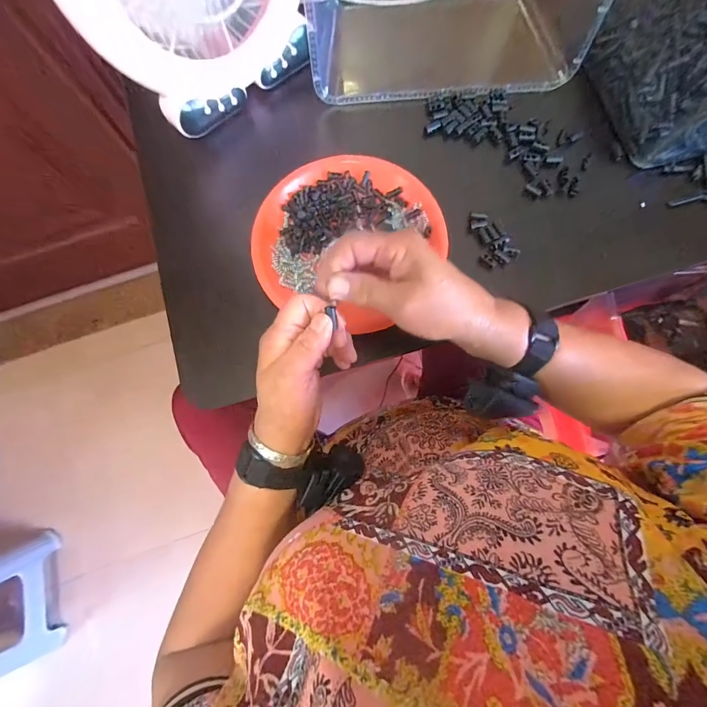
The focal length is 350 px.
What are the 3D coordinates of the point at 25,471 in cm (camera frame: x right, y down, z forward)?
(-107.9, 38.7, 114.3)

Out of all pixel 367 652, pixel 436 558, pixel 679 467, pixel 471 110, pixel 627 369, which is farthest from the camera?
pixel 471 110

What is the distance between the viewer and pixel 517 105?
19.34 inches

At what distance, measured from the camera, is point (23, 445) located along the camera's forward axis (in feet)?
3.810

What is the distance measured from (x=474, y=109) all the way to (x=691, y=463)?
16.11 inches

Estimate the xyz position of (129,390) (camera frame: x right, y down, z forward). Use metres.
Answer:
(-0.823, 0.138, 1.280)

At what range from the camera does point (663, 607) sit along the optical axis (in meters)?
0.149

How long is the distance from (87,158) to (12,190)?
8.83 inches

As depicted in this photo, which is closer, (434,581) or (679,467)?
(434,581)

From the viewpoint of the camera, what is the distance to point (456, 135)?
1.336 ft

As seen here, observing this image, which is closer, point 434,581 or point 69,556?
point 434,581

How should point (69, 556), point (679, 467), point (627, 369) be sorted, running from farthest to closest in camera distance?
point (69, 556) > point (627, 369) > point (679, 467)

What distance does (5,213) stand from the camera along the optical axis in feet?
3.369

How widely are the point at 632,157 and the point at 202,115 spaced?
487 millimetres

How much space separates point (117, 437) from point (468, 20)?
4.885ft

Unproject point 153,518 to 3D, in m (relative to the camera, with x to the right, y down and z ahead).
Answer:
(-0.780, 0.644, 1.356)

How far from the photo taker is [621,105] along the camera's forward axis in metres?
0.390

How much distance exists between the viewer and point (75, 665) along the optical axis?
4.756ft

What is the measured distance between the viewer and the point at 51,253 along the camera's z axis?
3.959 feet

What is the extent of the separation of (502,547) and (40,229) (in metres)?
1.542

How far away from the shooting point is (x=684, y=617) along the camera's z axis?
14.3 cm

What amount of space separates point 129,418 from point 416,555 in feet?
4.552

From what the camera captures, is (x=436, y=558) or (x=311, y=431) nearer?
(x=436, y=558)
